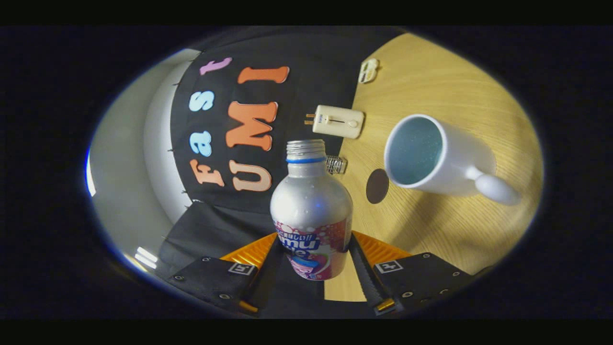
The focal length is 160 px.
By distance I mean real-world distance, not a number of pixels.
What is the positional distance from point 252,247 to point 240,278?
0.046 metres

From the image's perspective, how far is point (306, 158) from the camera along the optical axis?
103mm

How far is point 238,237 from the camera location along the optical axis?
41.97 inches

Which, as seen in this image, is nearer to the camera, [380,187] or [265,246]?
[265,246]

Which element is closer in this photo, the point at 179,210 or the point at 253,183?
the point at 253,183

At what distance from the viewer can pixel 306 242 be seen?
0.346ft

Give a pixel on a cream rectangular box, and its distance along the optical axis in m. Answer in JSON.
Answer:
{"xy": [338, 121], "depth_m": 0.469}

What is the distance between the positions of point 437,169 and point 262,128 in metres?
0.894

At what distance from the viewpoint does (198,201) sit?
48.03 inches

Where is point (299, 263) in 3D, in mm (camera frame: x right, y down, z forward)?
(-10, 87, 121)

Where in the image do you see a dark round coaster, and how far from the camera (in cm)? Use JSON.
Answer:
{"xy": [377, 186], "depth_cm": 35.3}

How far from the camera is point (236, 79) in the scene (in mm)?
635

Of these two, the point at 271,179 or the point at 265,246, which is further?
the point at 271,179

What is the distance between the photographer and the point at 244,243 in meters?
1.034

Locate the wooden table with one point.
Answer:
(440, 86)

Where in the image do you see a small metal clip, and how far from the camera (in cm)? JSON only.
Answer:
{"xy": [336, 165], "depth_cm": 64.2}

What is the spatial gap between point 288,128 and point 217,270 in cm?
86.1

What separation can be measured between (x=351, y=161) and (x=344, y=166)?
51mm

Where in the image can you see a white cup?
(438, 157)

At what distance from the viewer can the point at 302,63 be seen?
1.971 ft

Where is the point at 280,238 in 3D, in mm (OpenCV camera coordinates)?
(-24, 55, 117)

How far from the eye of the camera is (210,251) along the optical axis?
90.1 cm

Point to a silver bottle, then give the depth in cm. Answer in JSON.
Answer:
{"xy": [311, 211], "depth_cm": 9.9}
